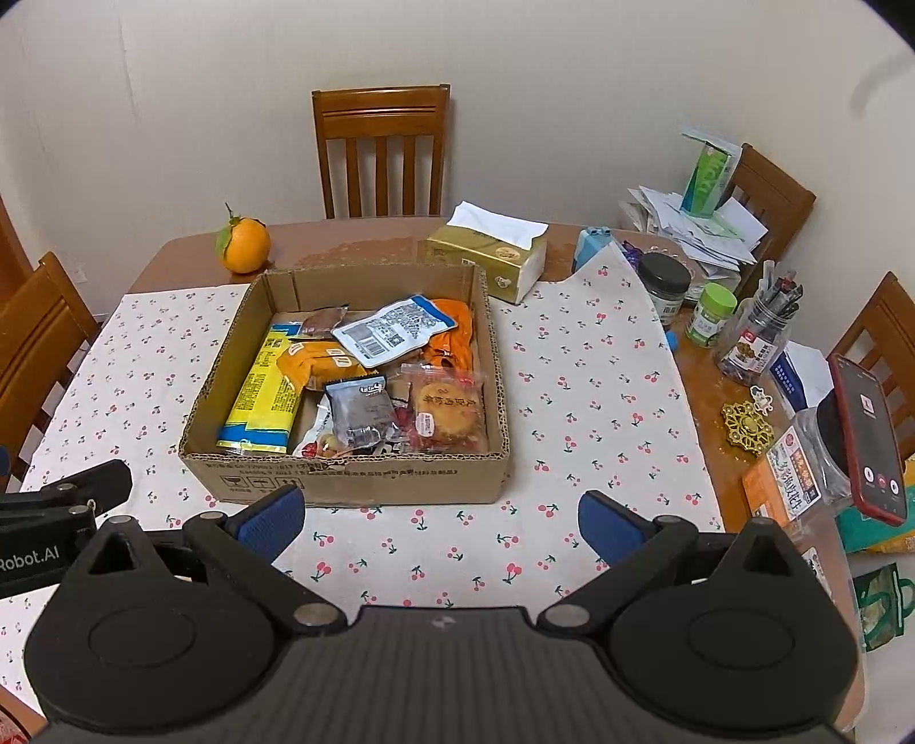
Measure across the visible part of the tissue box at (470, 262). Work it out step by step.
Physical span ≈ 15.8 cm
Edge pixels: (421, 258), (542, 270)
Span in pixels = √((542 - 421)² + (270 - 258)²) = 122 px
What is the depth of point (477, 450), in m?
0.360
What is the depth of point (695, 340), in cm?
48.7
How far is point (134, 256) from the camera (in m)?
1.339
